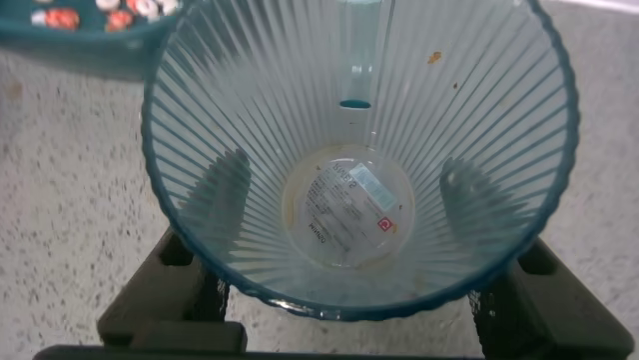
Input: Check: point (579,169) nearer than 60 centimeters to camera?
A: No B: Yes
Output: B
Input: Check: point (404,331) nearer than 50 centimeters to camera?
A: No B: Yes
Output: B
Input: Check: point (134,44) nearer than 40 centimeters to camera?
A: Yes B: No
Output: A
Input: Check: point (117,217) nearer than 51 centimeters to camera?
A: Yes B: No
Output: A
